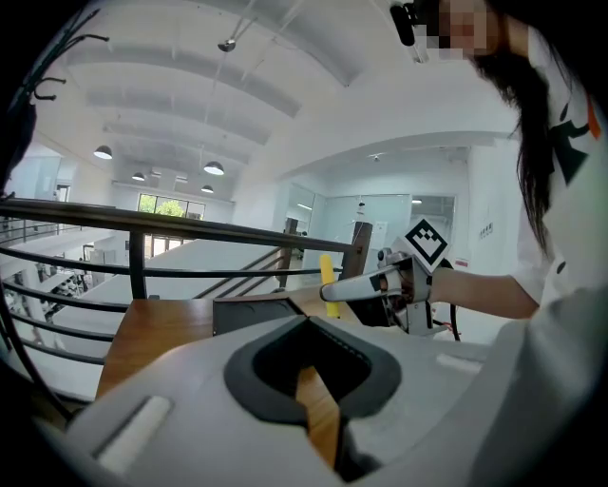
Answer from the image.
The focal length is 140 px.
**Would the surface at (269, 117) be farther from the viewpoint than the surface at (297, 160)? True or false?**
true

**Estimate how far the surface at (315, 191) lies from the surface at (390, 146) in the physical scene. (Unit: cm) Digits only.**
283

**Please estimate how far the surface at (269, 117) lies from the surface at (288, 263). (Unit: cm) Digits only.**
334

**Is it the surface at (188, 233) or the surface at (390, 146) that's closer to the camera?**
surface at (188, 233)

